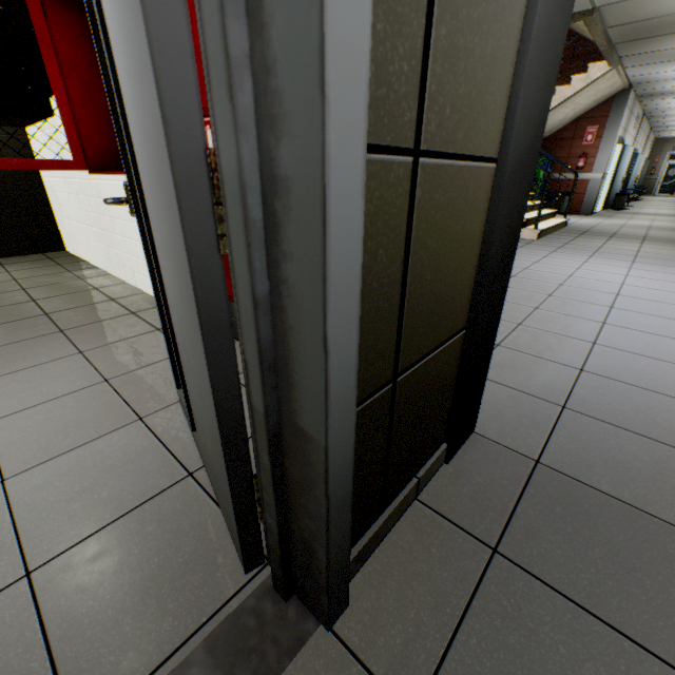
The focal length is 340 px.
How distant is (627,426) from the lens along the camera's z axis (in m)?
1.61

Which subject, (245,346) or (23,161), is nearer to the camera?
(245,346)

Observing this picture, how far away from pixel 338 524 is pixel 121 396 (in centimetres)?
157

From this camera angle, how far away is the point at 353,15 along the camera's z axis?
0.38 metres

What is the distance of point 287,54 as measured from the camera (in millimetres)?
395

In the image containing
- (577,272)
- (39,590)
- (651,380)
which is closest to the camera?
(39,590)

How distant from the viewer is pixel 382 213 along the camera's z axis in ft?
2.01

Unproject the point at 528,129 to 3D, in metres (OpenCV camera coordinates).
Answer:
(0.54, -0.59, 0.96)

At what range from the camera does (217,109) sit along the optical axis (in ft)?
1.51

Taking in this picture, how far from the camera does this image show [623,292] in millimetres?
3486

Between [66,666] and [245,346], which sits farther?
[66,666]

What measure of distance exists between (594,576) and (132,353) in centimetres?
251

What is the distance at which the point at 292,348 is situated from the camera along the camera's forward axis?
578mm

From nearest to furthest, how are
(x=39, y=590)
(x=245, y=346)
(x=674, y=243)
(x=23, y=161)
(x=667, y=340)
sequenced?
(x=245, y=346), (x=39, y=590), (x=23, y=161), (x=667, y=340), (x=674, y=243)

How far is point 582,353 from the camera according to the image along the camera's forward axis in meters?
2.27

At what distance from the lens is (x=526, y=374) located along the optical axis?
2023 millimetres

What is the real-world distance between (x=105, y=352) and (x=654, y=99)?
1614 cm

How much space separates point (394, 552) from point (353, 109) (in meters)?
1.17

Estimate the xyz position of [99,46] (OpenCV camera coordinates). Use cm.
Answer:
(-68, -83, 97)

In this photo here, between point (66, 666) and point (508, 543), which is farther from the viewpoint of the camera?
point (508, 543)

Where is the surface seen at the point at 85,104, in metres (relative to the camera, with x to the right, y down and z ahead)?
(-1.76, -1.62, 2.36)

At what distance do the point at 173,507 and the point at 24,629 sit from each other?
425mm

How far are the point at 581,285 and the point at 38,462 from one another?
4.68 m
